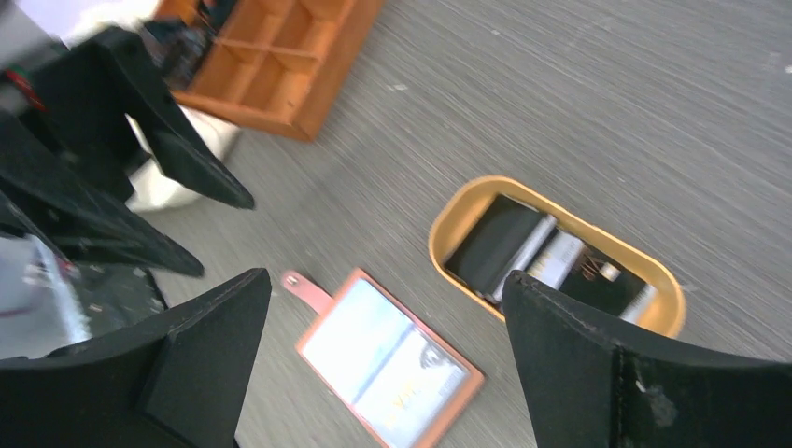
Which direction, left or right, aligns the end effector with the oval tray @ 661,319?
right
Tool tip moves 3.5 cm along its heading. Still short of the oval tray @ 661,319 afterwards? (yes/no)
yes
